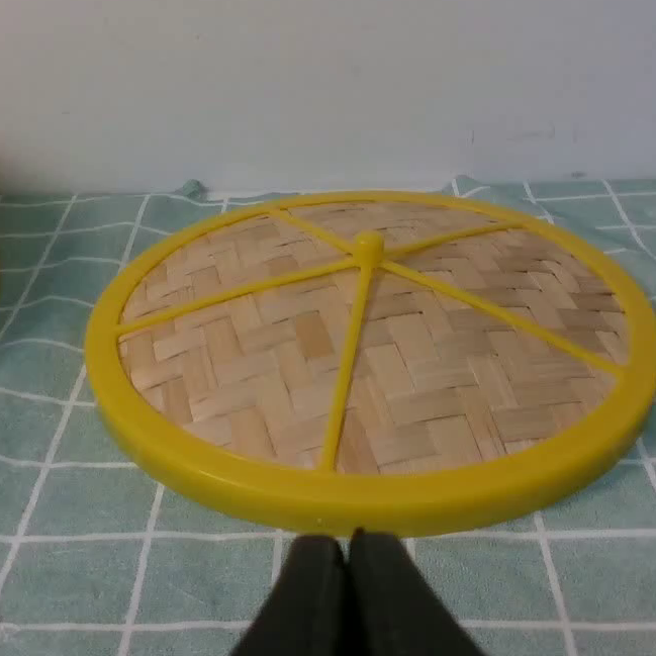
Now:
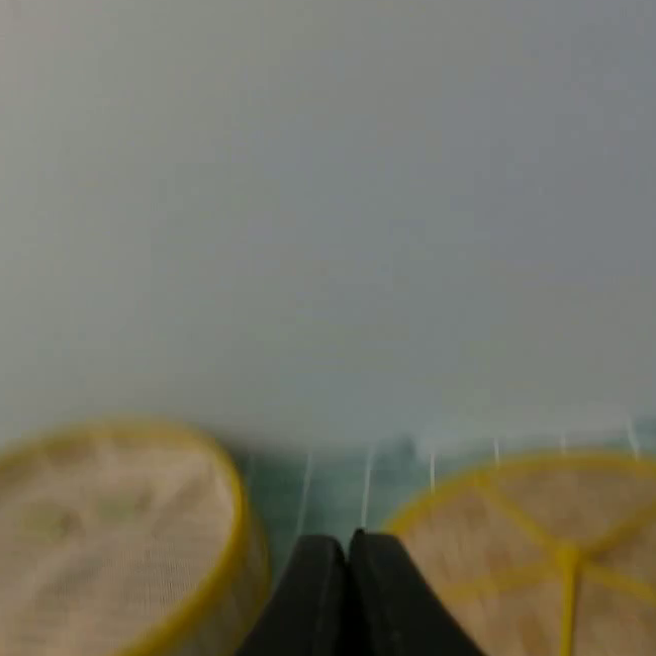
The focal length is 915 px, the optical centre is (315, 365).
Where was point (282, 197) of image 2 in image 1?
out of view
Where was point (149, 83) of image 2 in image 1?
out of view
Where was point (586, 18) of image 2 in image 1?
out of view
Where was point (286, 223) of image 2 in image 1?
out of view
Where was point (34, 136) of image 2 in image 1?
out of view
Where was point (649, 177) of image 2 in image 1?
out of view
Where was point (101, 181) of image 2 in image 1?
out of view
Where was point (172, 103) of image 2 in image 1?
out of view
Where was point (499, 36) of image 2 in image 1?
out of view
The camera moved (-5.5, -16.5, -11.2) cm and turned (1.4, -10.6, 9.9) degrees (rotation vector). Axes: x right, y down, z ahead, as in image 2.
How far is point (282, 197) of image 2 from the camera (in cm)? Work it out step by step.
Same point in image 1: out of view, so can't triangulate
Depth by eye ≈ 55.8 cm
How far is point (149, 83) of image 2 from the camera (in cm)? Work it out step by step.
Same point in image 1: out of view, so can't triangulate
Depth by eye ≈ 52.4 cm
